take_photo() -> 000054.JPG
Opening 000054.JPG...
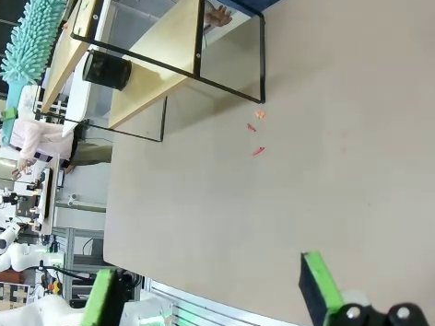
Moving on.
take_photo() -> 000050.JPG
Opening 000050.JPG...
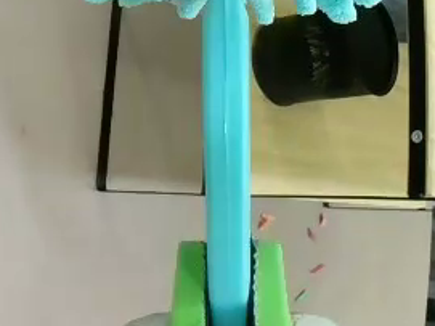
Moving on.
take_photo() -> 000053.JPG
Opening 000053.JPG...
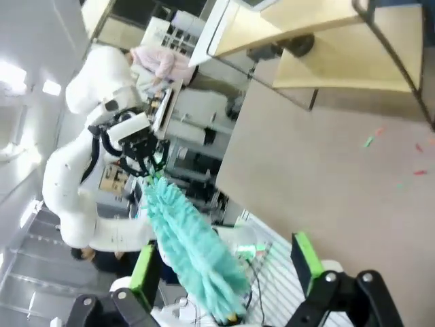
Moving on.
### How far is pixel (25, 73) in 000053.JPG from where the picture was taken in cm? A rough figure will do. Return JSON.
{"value_cm": 202}

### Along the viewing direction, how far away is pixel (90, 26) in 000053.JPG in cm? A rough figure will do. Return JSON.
{"value_cm": 406}

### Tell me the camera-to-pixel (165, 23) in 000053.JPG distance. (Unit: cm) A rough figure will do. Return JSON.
{"value_cm": 411}

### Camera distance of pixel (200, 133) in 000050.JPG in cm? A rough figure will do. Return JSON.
{"value_cm": 67}

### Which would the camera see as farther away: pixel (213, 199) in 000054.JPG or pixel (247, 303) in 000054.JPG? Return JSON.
{"value": "pixel (213, 199) in 000054.JPG"}

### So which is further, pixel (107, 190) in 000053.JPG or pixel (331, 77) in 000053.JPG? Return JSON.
{"value": "pixel (107, 190) in 000053.JPG"}

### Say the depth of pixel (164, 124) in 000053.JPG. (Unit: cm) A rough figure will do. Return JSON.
{"value_cm": 207}

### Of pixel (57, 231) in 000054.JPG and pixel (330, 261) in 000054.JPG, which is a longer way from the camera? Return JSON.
{"value": "pixel (57, 231) in 000054.JPG"}

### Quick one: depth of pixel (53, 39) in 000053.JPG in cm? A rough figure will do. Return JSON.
{"value_cm": 247}

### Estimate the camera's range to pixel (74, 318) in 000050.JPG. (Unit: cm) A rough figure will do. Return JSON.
{"value_cm": 55}

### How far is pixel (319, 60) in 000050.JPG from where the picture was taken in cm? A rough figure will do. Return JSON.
{"value_cm": 46}

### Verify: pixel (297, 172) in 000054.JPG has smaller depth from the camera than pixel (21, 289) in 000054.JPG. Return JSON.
{"value": true}

